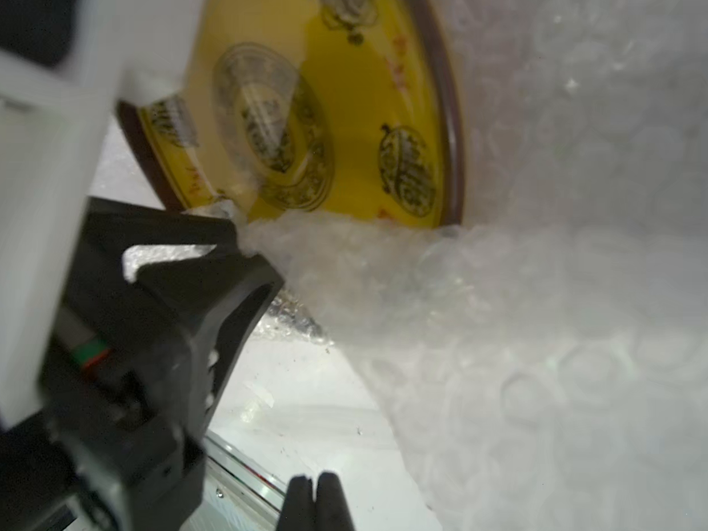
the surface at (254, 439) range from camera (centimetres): 28.0
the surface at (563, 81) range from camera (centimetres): 9.7
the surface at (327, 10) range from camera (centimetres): 11.5
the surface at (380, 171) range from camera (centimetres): 12.7
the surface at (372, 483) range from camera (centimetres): 21.2
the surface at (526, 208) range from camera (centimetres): 11.3
